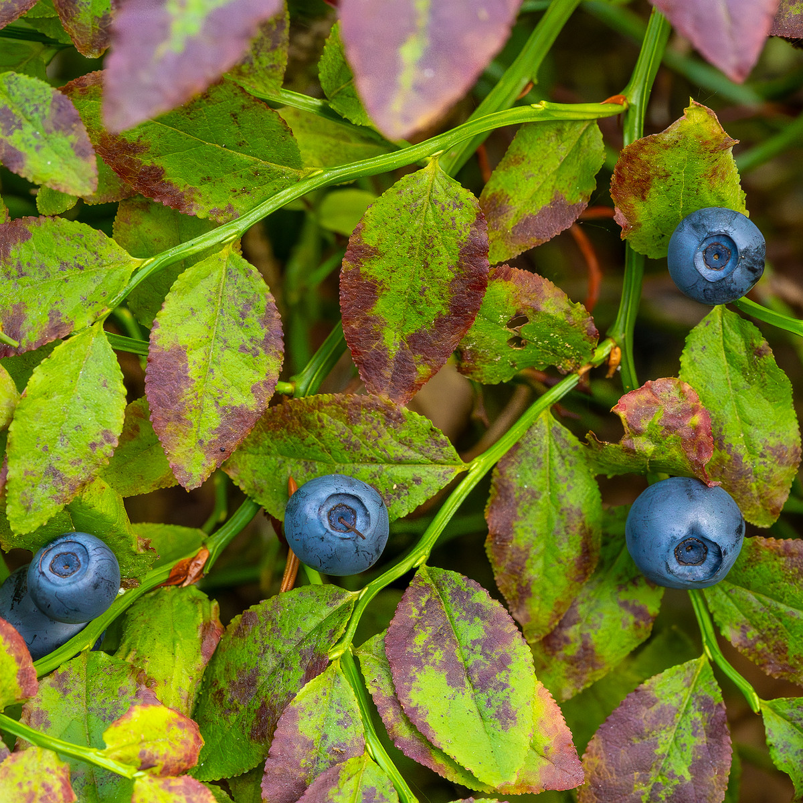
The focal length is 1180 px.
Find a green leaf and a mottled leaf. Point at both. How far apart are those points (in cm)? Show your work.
Green leaf: at (344, 450), depth ≈ 9.0 cm
Mottled leaf: at (213, 363), depth ≈ 8.3 cm
Gap in the image plane ≈ 1.1 cm
Depth gap = 9.0 - 8.3 = 0.7 cm
Distance = √(gap in the image plane² + depth gap²) = √(1.1² + 0.7²) = 1.3 cm
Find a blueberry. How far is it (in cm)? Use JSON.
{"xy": [684, 533], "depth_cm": 8.8}
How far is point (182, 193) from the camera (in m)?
0.09
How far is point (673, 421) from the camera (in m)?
0.09
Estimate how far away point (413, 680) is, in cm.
8.6
